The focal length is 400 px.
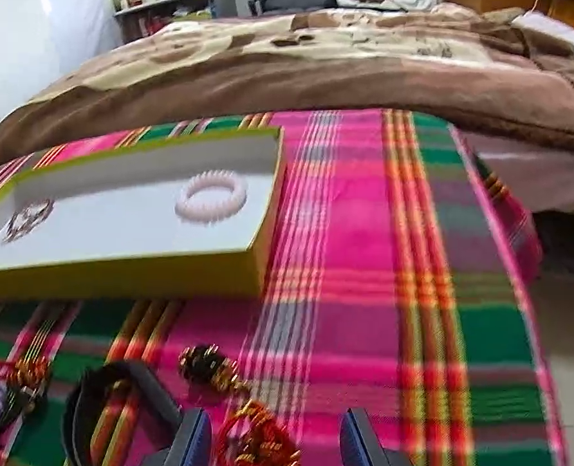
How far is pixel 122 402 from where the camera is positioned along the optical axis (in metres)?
0.159

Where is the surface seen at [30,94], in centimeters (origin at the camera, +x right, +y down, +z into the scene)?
(-127.6, -79.4, 164.8)

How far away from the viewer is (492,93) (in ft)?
2.140

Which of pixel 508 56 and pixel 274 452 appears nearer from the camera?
pixel 274 452

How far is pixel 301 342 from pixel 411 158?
0.200 meters

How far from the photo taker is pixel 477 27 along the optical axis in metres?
1.076

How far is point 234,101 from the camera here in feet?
2.348

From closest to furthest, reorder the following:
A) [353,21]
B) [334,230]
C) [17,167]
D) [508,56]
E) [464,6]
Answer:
1. [334,230]
2. [17,167]
3. [508,56]
4. [353,21]
5. [464,6]

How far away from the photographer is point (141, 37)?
8.110ft

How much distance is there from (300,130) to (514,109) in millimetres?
495

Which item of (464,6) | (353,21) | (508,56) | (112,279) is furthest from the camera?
(464,6)

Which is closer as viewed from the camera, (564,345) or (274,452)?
(274,452)

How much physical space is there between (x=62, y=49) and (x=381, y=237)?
92.59 inches

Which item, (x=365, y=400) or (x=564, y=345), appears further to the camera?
(x=564, y=345)

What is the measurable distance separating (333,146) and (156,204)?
0.508 feet

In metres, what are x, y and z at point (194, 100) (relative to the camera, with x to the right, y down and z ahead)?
(-0.175, -0.266, 0.733)

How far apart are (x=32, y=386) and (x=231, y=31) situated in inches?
54.61

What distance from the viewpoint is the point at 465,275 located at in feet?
0.659

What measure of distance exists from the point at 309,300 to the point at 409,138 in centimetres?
21.6

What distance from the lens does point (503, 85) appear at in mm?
675

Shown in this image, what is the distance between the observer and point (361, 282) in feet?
0.671

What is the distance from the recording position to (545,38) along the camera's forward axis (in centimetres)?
97.5

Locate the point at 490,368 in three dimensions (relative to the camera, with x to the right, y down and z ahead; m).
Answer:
(0.092, 0.056, 0.153)
